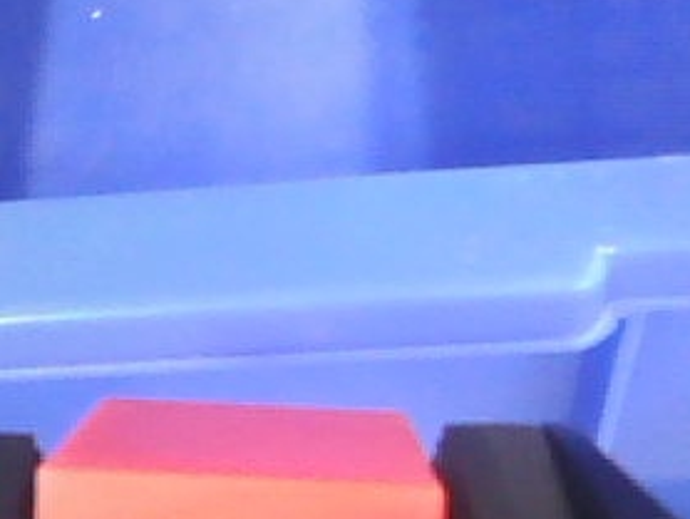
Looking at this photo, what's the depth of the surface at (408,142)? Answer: The depth is 401 mm.
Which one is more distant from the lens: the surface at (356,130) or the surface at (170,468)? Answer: The surface at (356,130) is the more distant one.
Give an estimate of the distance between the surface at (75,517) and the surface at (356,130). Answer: Approximately 317 mm.
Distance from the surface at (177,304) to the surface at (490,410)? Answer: ~88 mm
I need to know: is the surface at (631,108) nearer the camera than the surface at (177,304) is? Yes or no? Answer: No
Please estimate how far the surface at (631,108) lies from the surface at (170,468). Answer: 330 mm
